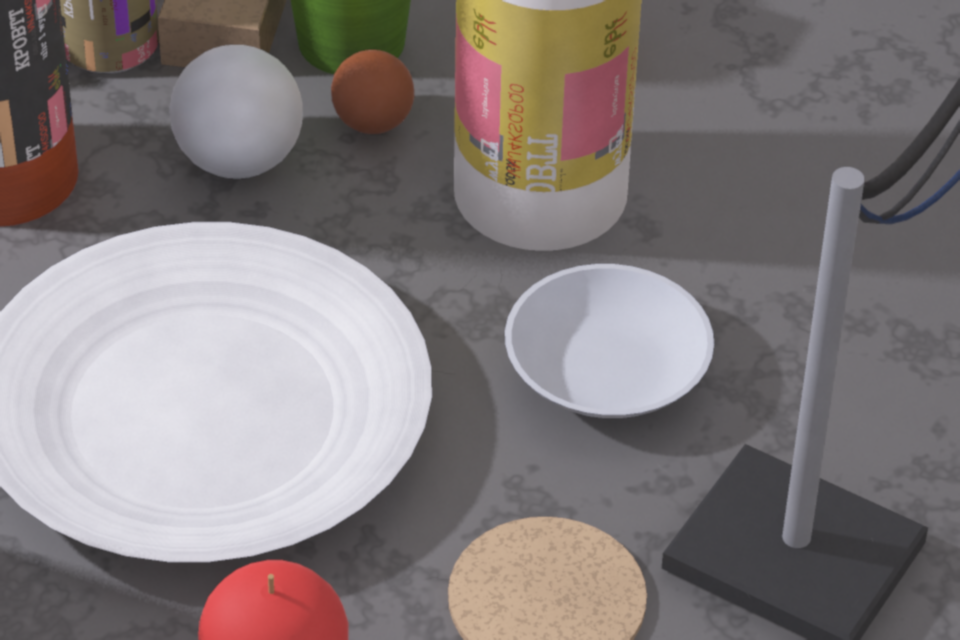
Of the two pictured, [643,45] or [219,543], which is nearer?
[219,543]

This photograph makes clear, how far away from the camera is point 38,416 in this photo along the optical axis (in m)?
1.39

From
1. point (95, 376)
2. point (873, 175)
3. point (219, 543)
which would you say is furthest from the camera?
point (873, 175)

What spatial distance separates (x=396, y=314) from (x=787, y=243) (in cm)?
20.7

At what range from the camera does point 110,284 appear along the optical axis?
56.96 inches

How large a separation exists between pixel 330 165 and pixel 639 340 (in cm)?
19.7

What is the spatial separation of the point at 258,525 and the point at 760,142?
36.6 cm

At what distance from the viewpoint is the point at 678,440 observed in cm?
140.1

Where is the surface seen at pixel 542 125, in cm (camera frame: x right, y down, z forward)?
(3.0, -9.3, 142.8)

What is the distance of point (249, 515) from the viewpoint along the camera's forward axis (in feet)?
4.44

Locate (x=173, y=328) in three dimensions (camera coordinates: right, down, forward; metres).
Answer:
(-0.147, 0.004, 1.441)

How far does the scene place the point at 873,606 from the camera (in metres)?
1.32

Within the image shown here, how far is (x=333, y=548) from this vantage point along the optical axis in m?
1.35

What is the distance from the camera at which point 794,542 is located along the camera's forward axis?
4.381ft

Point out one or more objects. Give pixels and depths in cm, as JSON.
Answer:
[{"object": "plate", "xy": [206, 391], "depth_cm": 141.3}, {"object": "ball", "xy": [372, 92], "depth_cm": 151.4}]

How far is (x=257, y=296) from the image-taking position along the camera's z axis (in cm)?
145.0

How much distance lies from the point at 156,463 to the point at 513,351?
0.17 meters
